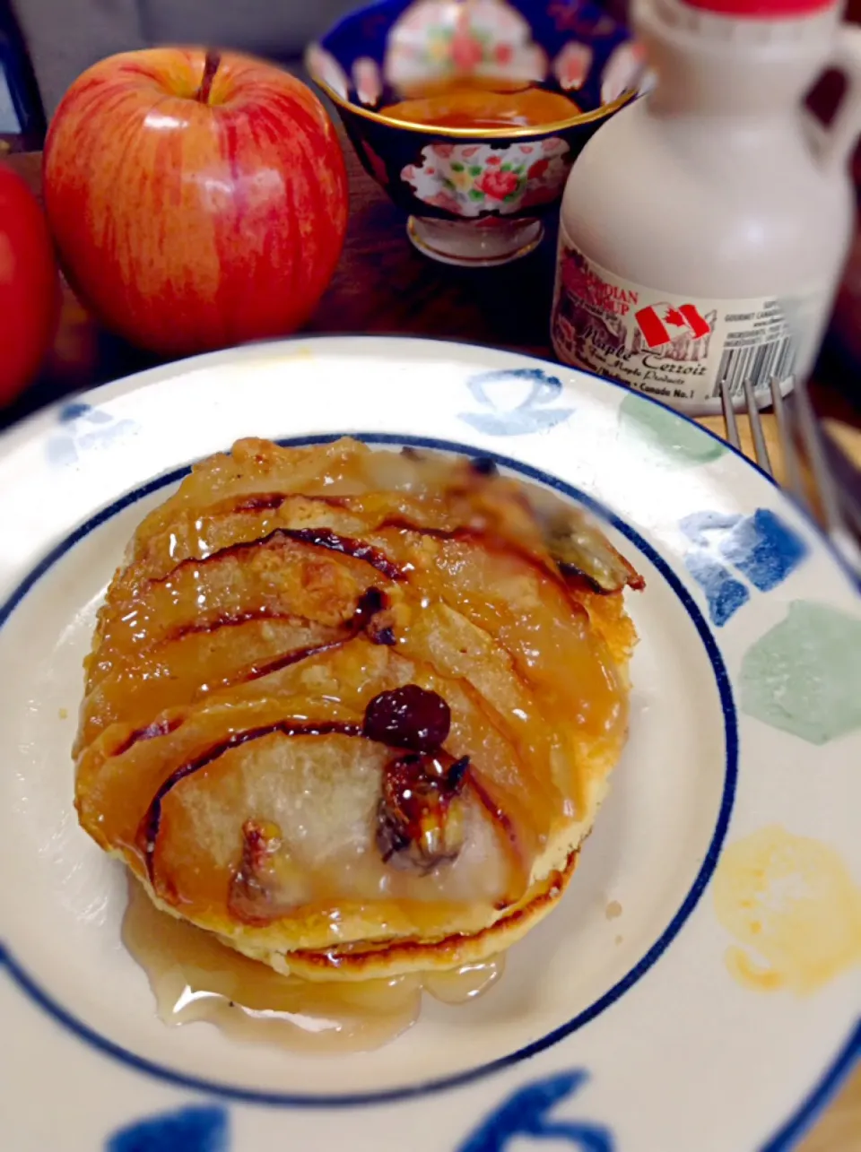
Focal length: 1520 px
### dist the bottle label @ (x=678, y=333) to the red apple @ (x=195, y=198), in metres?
0.124 meters.

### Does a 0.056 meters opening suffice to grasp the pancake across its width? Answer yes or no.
No.

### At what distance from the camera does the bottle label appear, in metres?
0.370 meters.

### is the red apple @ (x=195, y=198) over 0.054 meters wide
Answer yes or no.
Yes.

